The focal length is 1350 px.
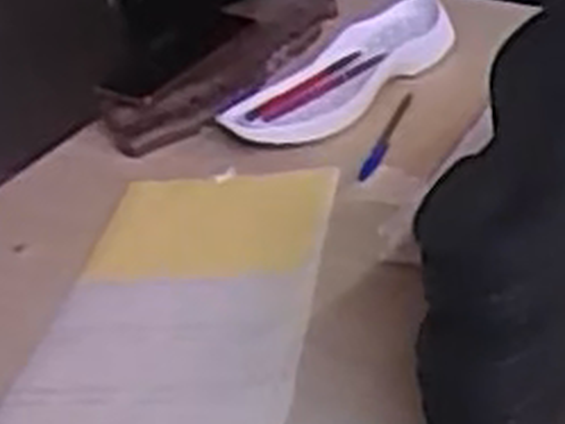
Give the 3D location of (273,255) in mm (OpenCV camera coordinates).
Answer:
(-7, 36, 1127)

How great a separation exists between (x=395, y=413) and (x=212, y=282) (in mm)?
259

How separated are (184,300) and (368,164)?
217 millimetres

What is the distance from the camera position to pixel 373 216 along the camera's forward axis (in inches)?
45.25

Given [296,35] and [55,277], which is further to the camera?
[296,35]

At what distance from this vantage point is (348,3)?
4.903 ft

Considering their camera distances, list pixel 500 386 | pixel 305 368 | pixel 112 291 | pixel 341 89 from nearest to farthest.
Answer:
pixel 500 386, pixel 305 368, pixel 112 291, pixel 341 89

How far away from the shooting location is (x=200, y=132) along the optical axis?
4.308 ft

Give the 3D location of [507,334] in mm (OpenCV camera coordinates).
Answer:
(120, 66, 718)

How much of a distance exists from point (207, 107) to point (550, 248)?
63.7 centimetres

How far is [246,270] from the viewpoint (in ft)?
3.722

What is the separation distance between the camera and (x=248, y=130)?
1288mm

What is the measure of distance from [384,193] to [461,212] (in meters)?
0.443

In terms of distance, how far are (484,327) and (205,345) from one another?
1.356 feet

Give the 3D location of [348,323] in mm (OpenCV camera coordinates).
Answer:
(51, 85, 1040)

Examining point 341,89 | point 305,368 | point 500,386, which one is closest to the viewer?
point 500,386

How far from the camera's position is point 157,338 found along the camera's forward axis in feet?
3.659

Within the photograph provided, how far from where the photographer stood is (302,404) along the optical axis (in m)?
0.990

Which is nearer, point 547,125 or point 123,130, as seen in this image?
point 547,125

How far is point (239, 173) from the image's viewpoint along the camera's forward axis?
125.9 centimetres

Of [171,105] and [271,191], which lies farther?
[171,105]

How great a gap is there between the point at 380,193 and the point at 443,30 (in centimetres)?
26.4

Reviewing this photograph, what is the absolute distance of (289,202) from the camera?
1.169 m
